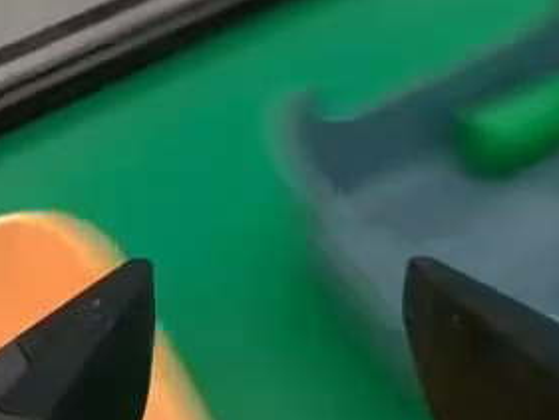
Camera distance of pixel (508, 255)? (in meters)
0.301 meters
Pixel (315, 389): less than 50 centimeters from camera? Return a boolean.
true
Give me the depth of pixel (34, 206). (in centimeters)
31.7 centimeters
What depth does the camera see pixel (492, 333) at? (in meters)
0.081 meters
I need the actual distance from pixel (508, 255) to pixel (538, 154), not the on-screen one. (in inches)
2.2 inches
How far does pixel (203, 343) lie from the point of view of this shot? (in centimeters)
27.7 centimeters
